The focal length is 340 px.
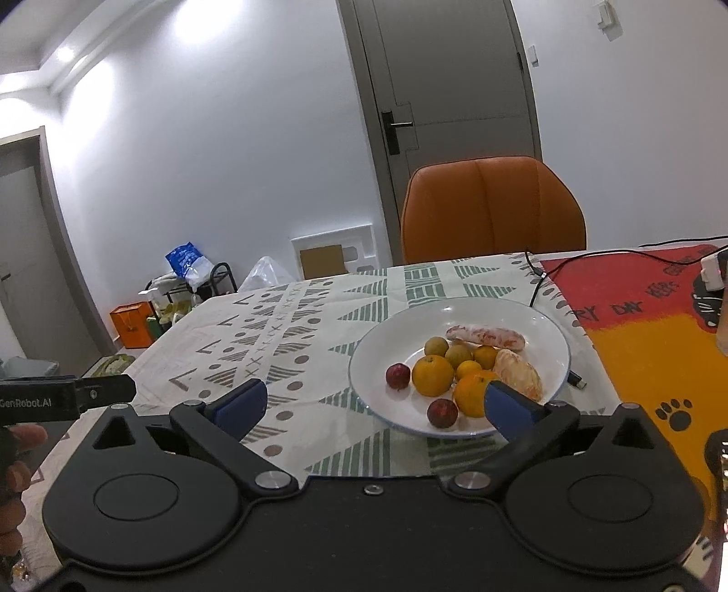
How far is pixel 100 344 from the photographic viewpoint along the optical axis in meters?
2.192

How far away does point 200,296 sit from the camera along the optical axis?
196.4cm

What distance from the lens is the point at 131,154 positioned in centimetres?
171.3

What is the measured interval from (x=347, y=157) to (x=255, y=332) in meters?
1.413

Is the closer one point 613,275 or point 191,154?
point 613,275

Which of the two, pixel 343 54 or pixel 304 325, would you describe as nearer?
pixel 304 325

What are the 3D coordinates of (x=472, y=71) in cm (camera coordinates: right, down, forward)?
(50.5, -116.7, 139.4)

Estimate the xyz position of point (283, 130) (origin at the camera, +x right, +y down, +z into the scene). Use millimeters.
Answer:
(-490, -916, 1628)

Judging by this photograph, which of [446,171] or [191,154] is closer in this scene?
[446,171]

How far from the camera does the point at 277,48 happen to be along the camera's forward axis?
1413 mm

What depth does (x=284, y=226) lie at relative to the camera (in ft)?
6.137

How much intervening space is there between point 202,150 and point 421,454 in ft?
6.764

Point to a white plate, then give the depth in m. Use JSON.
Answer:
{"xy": [542, 328], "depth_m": 0.315}

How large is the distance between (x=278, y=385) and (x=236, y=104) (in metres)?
1.821

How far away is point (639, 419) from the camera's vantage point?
2.61 inches

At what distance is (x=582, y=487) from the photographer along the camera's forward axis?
0.048m

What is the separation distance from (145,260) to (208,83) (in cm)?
131.2

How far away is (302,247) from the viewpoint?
1.867 meters
